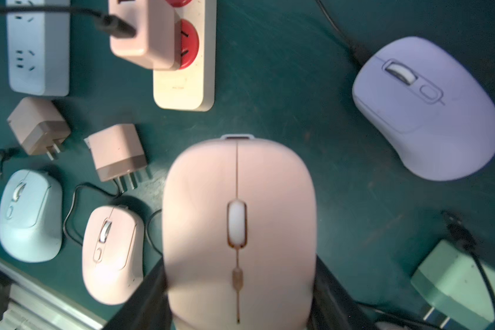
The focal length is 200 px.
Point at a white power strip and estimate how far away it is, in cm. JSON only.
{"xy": [38, 31], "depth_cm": 18.6}
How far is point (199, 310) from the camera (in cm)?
7.5
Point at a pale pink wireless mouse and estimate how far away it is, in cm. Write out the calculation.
Pixel: (239, 229)
Edges: (162, 235), (316, 236)
Apparent size = sqrt((316 - 162)^2 + (236 - 235)^2) = 154 px
True size ≈ 5.7 cm
Depth = focal length * true size / apparent size = 200 * 5.7 / 154 = 7.4 cm
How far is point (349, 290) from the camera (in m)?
0.187
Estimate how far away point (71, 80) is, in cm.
21.8
